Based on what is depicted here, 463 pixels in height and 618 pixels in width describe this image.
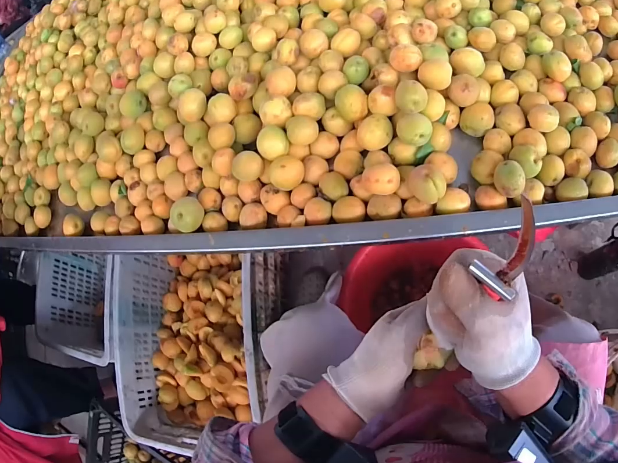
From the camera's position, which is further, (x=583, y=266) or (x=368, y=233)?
(x=583, y=266)

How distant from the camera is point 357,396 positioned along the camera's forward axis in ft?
0.904

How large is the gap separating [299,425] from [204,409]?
53.1 centimetres

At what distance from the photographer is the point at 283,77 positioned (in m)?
0.499

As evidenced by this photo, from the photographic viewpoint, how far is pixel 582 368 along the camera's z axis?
29.7cm

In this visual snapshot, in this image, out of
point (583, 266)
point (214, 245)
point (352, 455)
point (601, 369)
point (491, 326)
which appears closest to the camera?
point (491, 326)

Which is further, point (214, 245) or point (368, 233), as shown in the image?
point (214, 245)

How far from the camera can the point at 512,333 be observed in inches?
7.87

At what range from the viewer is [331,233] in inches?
17.21

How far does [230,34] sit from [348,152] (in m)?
0.340

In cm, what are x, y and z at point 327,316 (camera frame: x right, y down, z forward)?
(1.9, 10.1, 41.5)

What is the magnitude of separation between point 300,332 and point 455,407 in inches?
8.42

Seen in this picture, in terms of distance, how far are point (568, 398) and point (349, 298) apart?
425 mm

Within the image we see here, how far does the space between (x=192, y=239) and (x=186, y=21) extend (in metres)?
0.407

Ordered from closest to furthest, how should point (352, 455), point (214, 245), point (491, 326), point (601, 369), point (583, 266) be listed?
point (491, 326), point (352, 455), point (601, 369), point (214, 245), point (583, 266)

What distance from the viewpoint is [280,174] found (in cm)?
47.2

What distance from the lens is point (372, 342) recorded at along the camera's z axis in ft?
0.971

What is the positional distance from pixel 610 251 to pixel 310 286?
2.296 feet

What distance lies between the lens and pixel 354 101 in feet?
1.494

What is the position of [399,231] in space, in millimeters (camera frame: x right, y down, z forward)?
(108, 1, 421)

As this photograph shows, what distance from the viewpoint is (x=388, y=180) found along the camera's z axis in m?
0.423

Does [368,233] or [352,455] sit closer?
[352,455]

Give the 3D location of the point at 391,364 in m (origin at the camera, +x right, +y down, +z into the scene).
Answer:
(0.063, 0.111, 0.275)
